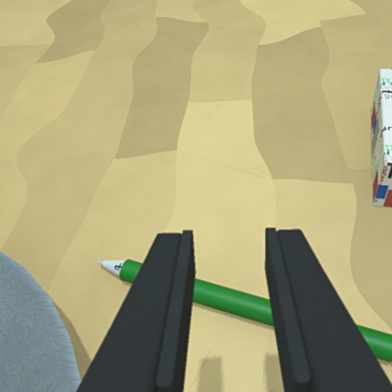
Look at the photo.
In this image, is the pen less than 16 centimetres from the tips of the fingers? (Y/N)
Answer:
Y
